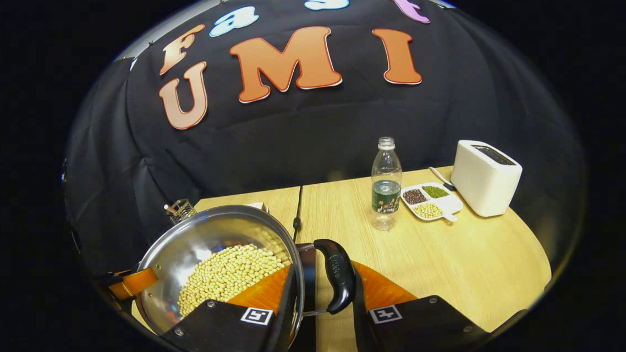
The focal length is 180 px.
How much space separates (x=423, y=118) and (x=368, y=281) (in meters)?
0.72

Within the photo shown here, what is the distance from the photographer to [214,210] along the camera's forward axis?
0.21 m

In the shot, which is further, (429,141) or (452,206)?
(429,141)

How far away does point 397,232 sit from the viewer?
34.4cm

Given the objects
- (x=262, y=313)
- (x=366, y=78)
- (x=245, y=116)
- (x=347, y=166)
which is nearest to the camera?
(x=262, y=313)

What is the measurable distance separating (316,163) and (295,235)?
0.35 meters

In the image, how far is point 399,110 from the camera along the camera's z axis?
56.8 cm

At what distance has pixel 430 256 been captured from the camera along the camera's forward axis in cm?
25.6

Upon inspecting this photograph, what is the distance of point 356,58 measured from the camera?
477 mm

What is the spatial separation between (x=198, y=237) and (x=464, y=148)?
2.109 feet

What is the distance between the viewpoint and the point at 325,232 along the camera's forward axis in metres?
0.39

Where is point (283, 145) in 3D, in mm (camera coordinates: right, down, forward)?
(-110, -128, 632)

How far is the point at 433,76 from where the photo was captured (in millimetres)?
477

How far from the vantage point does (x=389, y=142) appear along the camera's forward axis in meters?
0.29

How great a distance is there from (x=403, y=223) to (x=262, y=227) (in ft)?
1.09

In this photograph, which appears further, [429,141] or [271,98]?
[429,141]

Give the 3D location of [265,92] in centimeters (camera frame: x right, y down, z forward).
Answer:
(-16.5, -33.4, 53.8)
